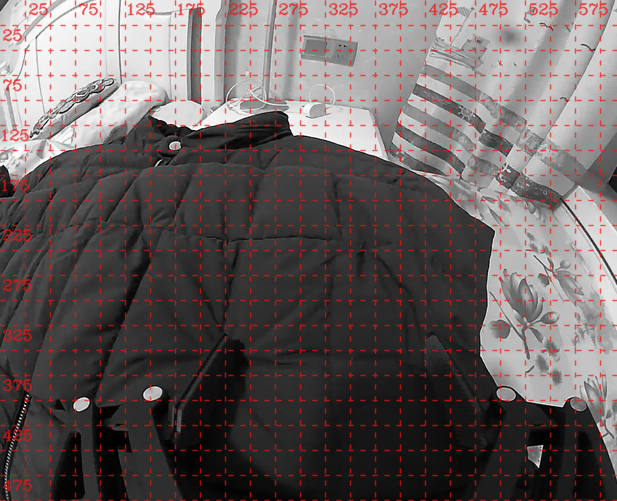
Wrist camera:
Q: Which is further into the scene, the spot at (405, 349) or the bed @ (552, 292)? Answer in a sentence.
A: The bed @ (552, 292) is the farther one.
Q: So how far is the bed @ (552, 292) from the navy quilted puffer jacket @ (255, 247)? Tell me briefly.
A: About 26.2 centimetres, straight-line.
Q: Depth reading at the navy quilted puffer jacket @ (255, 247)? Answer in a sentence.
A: It's roughly 14.7 centimetres from the lens.
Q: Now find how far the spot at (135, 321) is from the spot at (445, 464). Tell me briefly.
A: Approximately 14.9 centimetres.
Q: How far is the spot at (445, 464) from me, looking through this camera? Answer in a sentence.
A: It's 7.5 centimetres away.
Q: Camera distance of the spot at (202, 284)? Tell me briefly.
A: Around 12.9 centimetres.
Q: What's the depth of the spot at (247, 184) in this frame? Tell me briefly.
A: Depth: 17.5 centimetres.
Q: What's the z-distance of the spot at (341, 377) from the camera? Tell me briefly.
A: Estimated at 10.4 centimetres.
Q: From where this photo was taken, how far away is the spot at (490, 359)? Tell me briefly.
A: Estimated at 13.9 centimetres.
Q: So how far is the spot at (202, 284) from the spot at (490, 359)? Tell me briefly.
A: Roughly 17.5 centimetres.
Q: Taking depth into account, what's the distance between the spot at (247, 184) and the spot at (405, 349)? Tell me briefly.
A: Around 13.5 centimetres.
